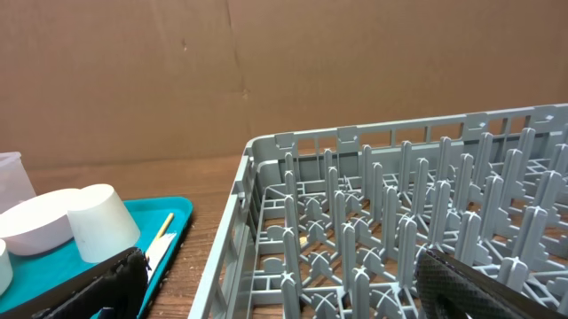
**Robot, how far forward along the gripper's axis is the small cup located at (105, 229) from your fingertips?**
22.4 cm

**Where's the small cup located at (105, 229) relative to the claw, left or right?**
left

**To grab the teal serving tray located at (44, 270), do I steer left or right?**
left

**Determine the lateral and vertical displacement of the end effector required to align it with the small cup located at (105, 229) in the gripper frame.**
left 22.9 cm; down 16.6 cm

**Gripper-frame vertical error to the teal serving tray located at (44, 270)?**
down 22.1 cm

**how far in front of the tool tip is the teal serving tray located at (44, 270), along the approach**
20.7 cm

